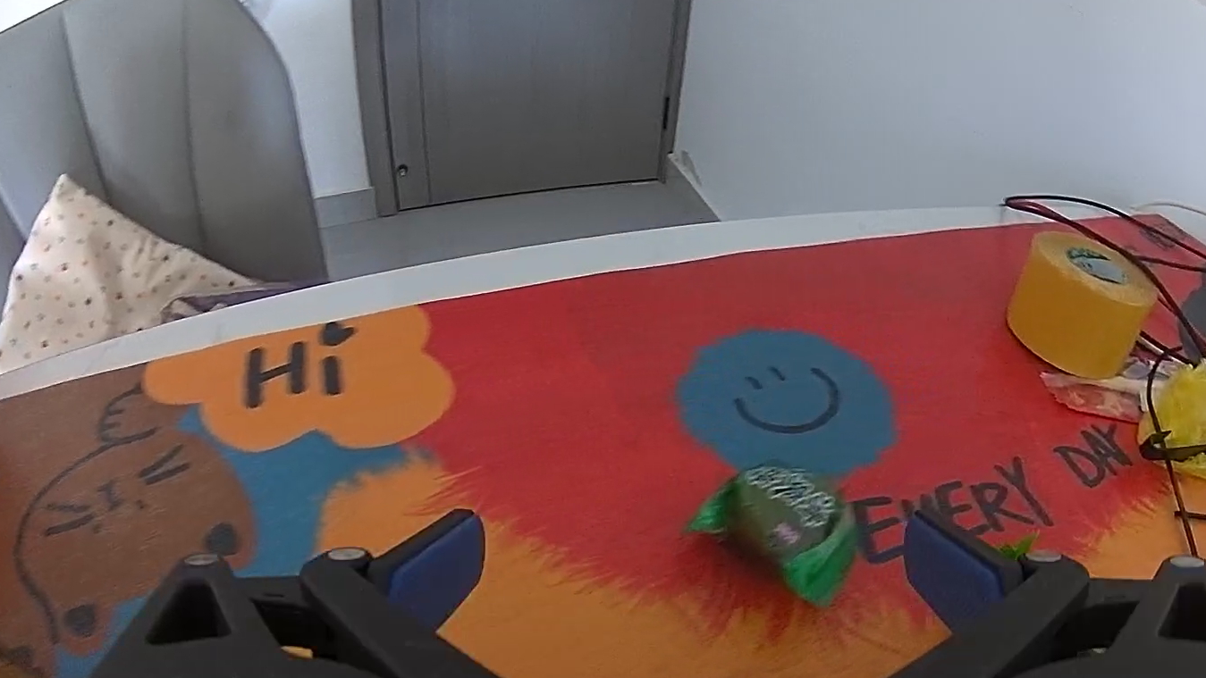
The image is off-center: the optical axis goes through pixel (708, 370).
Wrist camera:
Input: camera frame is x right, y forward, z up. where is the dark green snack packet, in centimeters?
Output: (2.9, 19.5, -4.9)
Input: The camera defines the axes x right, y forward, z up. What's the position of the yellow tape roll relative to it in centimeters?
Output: (19.8, 29.8, 2.9)
